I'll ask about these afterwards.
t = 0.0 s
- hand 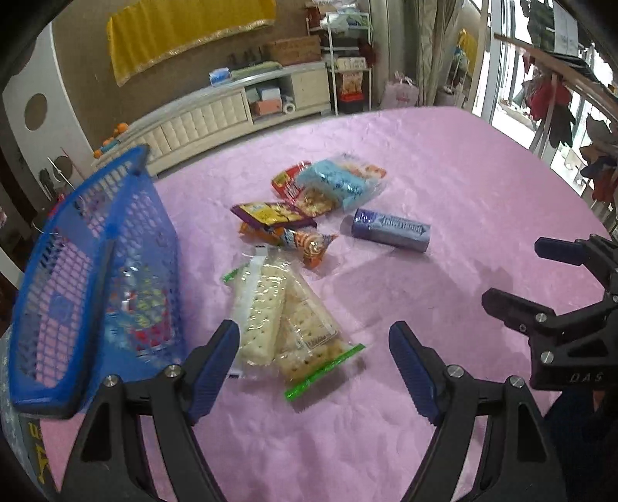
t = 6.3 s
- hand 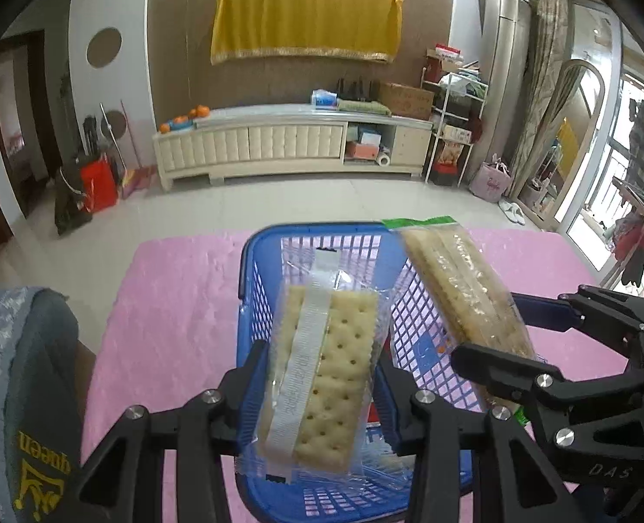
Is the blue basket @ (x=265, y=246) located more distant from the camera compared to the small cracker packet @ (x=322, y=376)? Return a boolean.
True
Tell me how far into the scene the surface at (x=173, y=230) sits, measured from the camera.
1.046m.
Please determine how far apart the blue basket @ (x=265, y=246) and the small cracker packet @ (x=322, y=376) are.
0.151m.
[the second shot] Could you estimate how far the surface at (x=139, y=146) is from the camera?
1.275m.
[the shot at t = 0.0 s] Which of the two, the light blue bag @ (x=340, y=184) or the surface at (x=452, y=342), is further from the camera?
The light blue bag @ (x=340, y=184).
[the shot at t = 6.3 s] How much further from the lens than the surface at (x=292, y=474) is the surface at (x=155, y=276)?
0.260m.
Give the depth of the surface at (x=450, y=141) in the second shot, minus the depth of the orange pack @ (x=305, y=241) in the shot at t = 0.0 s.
1.125m.
